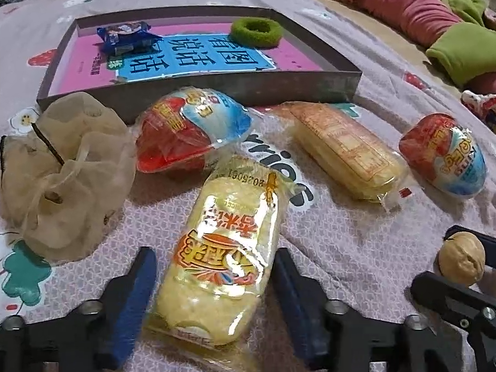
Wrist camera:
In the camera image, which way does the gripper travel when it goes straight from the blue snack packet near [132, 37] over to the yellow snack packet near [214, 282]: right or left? Right.
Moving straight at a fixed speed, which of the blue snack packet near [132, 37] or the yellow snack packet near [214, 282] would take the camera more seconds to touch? The blue snack packet.
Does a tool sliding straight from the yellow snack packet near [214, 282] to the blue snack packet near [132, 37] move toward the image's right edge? No.
